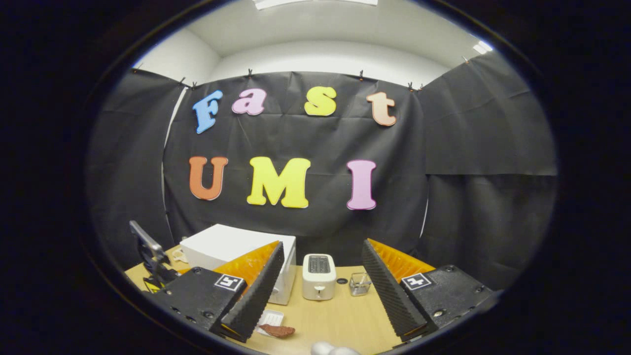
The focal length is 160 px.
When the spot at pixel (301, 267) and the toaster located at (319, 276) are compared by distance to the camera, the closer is the toaster located at (319, 276).
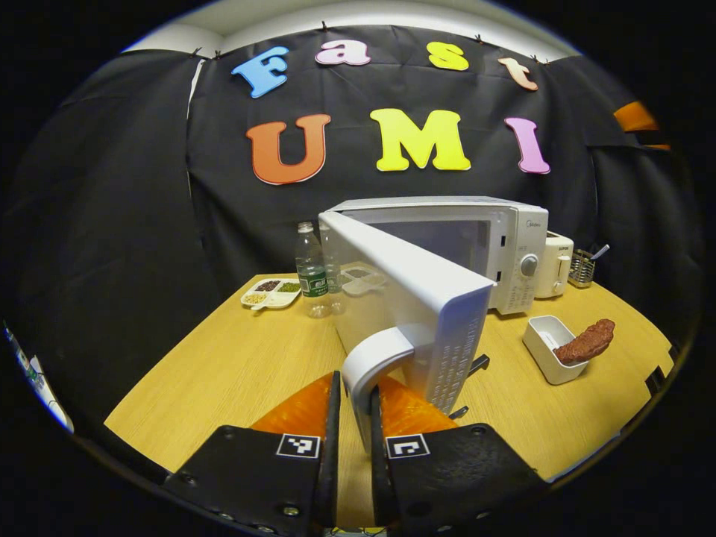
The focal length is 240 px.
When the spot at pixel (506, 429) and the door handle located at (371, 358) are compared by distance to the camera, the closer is the door handle located at (371, 358).
